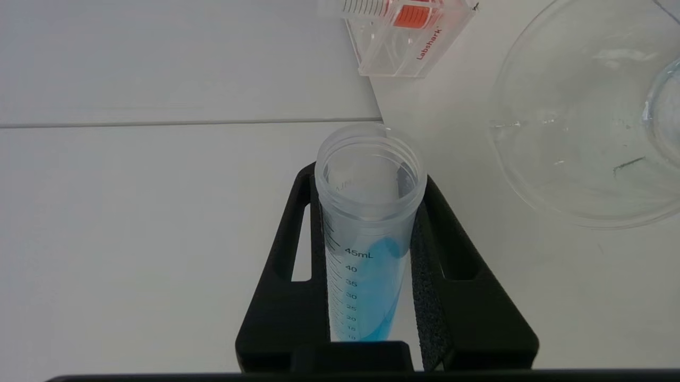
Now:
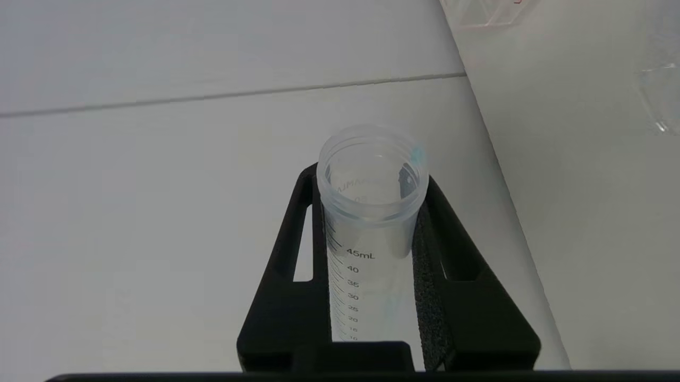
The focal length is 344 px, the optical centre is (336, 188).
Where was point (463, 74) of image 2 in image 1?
[376, 118]
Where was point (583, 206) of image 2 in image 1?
[479, 246]
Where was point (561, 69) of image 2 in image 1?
[457, 119]
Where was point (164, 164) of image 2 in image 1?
[52, 194]
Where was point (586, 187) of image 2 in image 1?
[481, 227]
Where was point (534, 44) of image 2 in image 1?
[436, 96]
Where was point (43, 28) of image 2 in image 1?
out of view
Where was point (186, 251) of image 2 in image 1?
[68, 294]
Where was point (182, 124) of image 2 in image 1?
[80, 151]
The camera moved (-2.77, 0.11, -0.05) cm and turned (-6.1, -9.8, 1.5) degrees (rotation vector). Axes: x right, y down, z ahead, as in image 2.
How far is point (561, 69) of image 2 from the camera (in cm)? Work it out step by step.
Match in image 1: (457, 119)
Lens distortion: small
Without the rotation = (457, 119) rotated by (6.1, 9.8, -1.5) degrees = (530, 68)
Parallax in x = 530 - 561 = -31 px
Pixels from centre = 530 - 336 = 194 px
Depth = (focal length * move right - pixels from centre * move ahead) / parallax = (344 * (-2.77) - 194 * (-0.05)) / (-31) = (-952.88 - (-9.7)) / (-31) = -943.18 / (-31) = 30.4 cm
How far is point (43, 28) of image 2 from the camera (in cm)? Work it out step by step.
Match in image 1: out of view, so can't triangulate
Estimated depth ~ 40.6 cm
